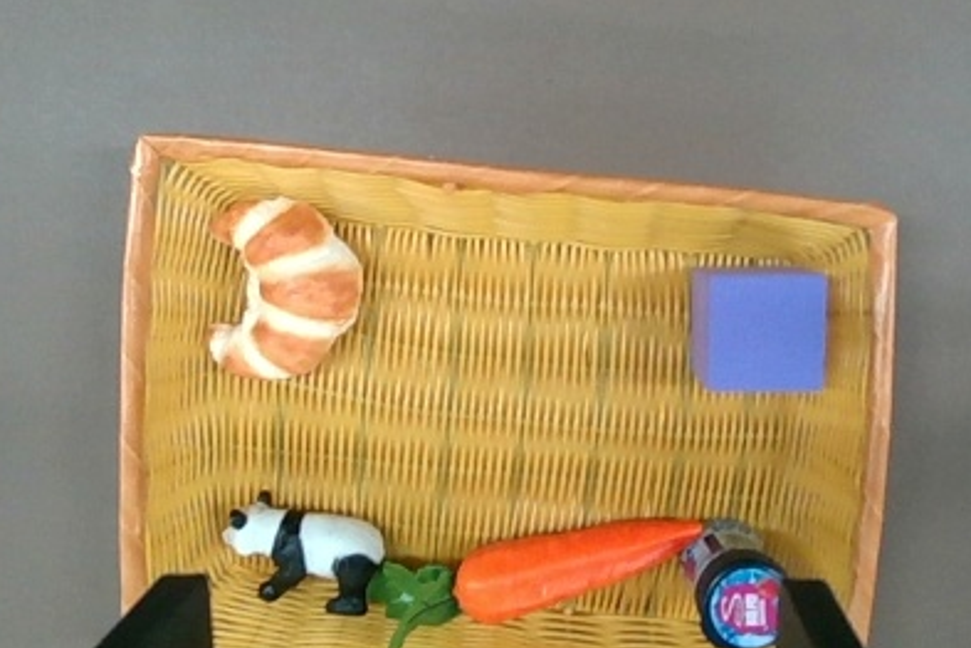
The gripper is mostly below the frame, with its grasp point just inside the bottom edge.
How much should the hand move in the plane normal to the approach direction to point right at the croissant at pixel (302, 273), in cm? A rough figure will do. Go 12 cm left and 3 cm up.
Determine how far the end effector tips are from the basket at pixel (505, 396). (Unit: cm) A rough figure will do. 39 cm in a straight line.
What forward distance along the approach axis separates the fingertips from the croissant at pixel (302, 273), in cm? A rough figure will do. 34 cm ahead.
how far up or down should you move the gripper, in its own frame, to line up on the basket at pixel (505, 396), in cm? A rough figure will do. Shift 4 cm down.
